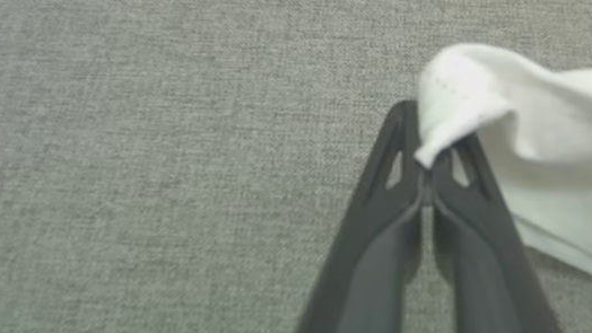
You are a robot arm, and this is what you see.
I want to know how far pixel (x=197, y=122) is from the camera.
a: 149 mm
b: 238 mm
a
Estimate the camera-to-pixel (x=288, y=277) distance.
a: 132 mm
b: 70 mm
a
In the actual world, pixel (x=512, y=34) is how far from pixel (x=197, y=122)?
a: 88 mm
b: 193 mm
a
